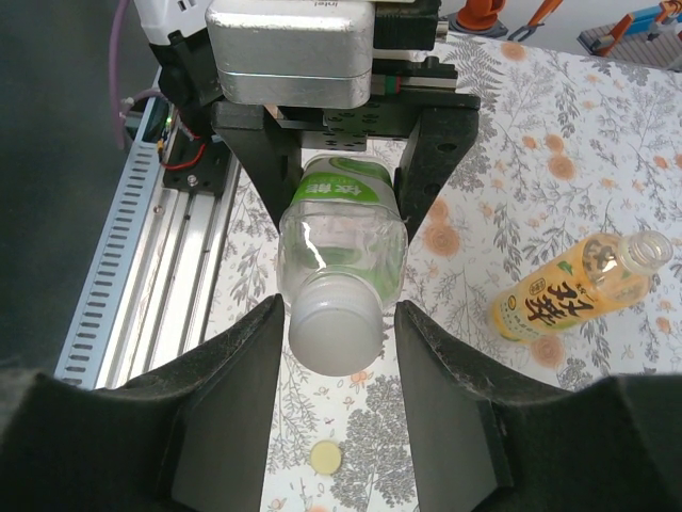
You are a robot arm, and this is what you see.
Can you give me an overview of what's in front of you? A black gripper on another arm is holding a clear bottle with a green label, and dark fingers reach in from the bottom of the view towards its cap. On the patterned cloth there is an orange bottle lying on its side and a small yellow round piece. A metal rail runs along the left, and there are orange mechanical parts near the top.
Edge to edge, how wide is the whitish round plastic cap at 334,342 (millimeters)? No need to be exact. About 30 millimeters.
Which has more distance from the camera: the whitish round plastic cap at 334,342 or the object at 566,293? The object at 566,293.
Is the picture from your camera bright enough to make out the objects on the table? Yes, the table area is well lit and the objects on it are easy to make out.
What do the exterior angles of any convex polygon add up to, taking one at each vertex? They always add up to 360 degrees.
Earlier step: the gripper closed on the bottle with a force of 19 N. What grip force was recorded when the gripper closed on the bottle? 19 N
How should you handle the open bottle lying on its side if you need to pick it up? Gently, keeping its mouth tilted up
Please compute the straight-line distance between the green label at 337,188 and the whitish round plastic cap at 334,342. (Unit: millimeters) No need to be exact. About 80 millimeters.
